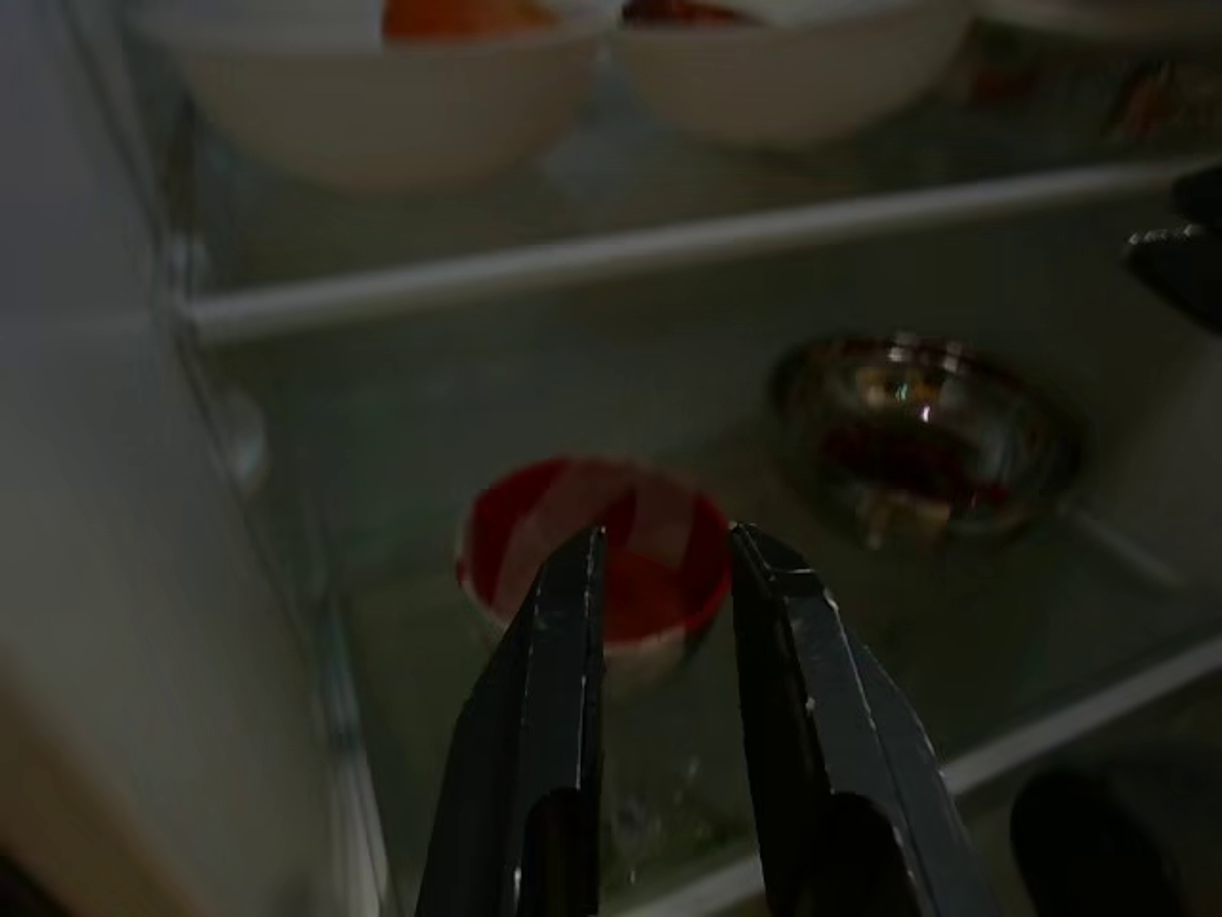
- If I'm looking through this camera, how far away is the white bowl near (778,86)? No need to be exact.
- 28 centimeters.
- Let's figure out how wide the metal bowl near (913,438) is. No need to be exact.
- 17 centimeters.
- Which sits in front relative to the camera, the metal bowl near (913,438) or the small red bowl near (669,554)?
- The small red bowl.
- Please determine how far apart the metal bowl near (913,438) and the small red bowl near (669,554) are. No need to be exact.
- 18 centimeters.
